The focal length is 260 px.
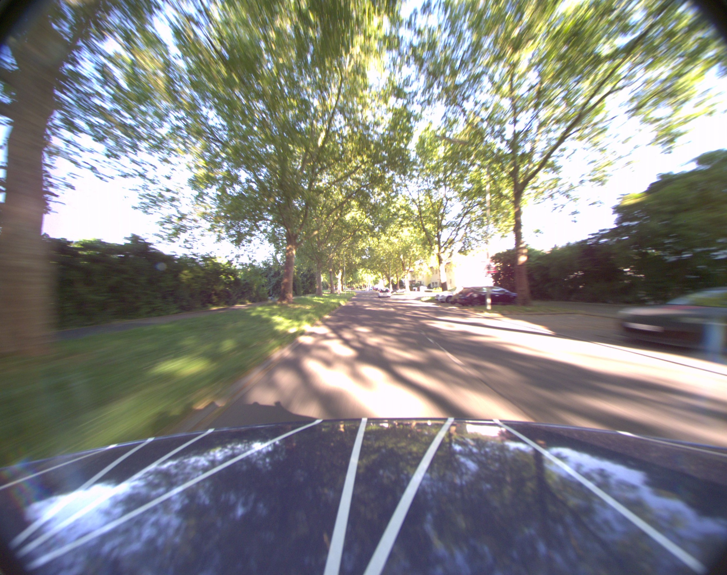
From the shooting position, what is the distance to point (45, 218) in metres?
4.93

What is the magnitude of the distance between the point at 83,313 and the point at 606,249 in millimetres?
26511

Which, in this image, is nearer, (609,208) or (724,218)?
(724,218)

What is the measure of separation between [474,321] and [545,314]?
4.09 m

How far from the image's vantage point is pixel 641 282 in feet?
43.2

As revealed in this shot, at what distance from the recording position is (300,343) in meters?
7.88

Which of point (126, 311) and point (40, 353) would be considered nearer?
point (40, 353)

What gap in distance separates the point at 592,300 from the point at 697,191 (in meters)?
7.29

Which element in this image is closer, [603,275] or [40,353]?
[40,353]

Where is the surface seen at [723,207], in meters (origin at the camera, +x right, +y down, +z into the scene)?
(14.44, -3.33, 10.27)

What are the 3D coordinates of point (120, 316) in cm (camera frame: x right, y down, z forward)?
(-1225, 132, 1281)

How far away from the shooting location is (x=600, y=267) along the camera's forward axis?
53.6 ft

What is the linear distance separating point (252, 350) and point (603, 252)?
20209mm

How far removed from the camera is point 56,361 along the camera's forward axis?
479 centimetres

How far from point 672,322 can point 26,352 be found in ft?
41.2

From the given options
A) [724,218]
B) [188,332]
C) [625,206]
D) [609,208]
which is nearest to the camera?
[188,332]

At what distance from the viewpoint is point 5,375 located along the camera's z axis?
415cm

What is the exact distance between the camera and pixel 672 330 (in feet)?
17.4

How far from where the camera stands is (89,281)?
1161cm

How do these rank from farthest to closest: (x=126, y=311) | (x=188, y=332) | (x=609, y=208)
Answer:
(x=609, y=208)
(x=126, y=311)
(x=188, y=332)

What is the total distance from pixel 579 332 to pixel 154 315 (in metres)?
19.0

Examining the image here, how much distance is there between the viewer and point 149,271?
14419mm

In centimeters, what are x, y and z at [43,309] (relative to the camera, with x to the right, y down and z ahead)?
(-605, 36, 481)
